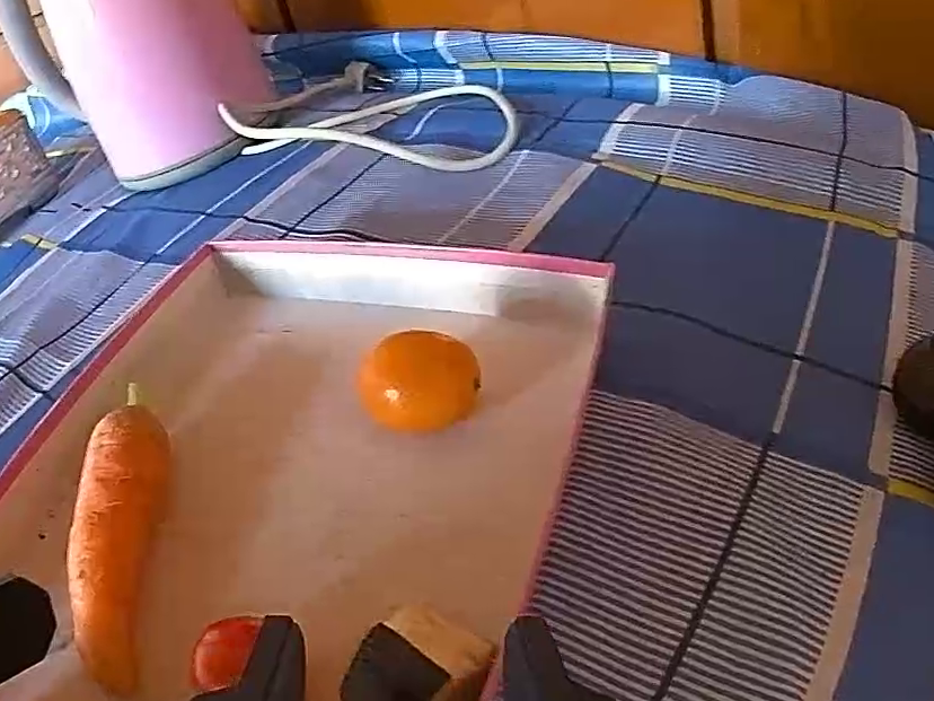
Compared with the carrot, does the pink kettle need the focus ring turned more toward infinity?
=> Yes.
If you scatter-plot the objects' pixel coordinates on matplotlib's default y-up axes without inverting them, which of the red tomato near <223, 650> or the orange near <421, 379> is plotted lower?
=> The orange.
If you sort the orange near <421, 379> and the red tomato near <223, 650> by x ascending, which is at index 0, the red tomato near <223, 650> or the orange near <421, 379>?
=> The red tomato.
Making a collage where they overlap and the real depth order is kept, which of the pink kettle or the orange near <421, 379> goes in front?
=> The orange.
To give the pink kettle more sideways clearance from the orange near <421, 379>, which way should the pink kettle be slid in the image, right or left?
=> Left.
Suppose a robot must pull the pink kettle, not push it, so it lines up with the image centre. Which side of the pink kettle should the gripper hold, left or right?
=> Right.
